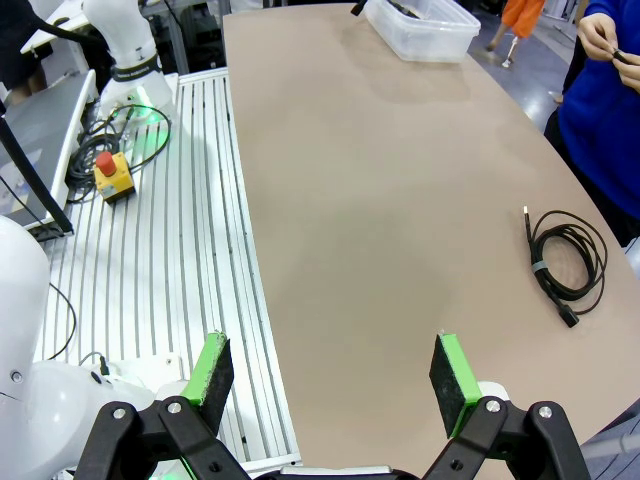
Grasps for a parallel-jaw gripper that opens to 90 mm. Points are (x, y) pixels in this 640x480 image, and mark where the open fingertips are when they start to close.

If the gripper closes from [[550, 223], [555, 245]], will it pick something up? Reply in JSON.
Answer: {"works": true}

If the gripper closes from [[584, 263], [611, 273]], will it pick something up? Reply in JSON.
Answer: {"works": true}

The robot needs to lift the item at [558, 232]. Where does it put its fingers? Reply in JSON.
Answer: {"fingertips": [[585, 265], [610, 270]]}

